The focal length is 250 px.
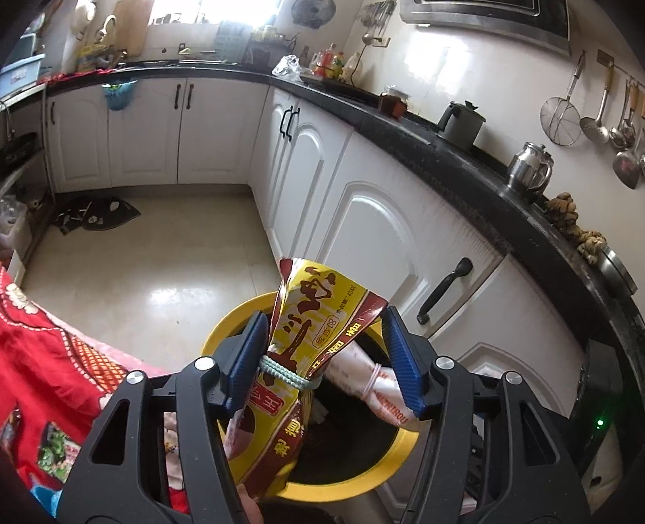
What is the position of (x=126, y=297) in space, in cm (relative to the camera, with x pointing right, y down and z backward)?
(-73.6, 15.3, -71.0)

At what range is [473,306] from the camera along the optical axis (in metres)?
0.267

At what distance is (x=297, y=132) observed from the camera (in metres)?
0.735

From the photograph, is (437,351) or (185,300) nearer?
(437,351)

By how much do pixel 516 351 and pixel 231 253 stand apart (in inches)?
41.95

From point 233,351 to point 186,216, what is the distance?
4.151 feet

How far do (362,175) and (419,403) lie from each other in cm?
44.9

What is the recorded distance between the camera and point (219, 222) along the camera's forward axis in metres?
1.178

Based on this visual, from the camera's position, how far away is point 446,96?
0.785m

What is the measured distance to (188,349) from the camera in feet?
2.234

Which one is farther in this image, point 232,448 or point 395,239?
point 395,239

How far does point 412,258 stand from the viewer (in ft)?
1.187

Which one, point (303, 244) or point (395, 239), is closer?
point (395, 239)

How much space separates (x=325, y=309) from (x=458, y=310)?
0.261 meters

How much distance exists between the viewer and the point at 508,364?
21.8 cm

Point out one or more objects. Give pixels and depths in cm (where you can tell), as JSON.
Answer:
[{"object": "dark mat", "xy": [97, 210]}, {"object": "yellow-rimmed trash bin", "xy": [347, 489]}, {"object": "red floral cloth", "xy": [48, 363]}, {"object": "black counter", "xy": [451, 163], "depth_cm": 25.2}]

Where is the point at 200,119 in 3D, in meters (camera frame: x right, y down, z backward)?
(-0.593, -0.666, -0.967)

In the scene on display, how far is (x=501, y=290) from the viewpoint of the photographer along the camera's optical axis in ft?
0.765
